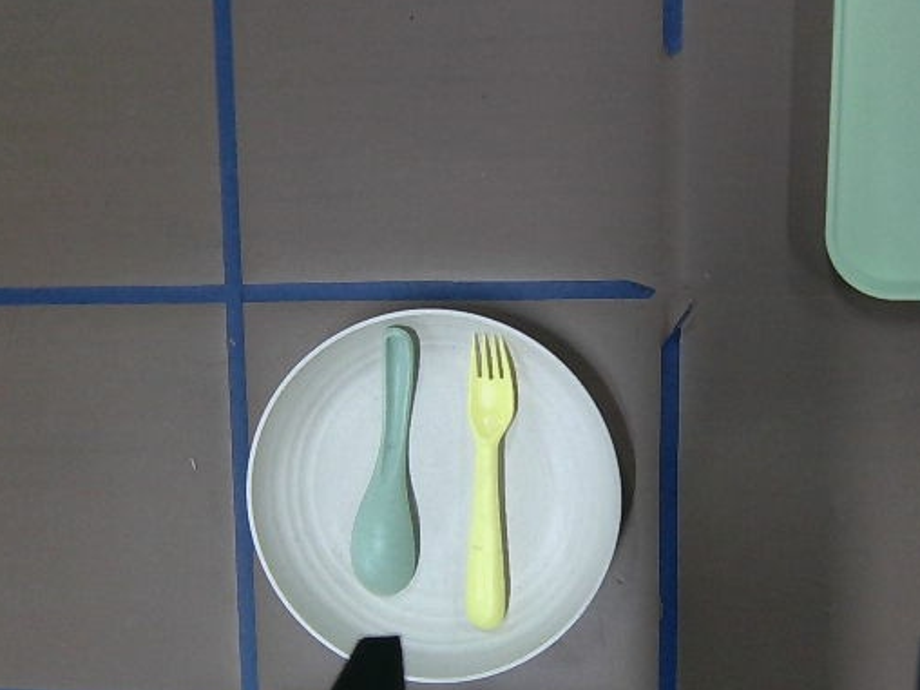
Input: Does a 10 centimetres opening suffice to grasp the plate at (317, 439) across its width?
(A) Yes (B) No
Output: (B)
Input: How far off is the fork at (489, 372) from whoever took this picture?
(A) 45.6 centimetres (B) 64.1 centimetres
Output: (A)
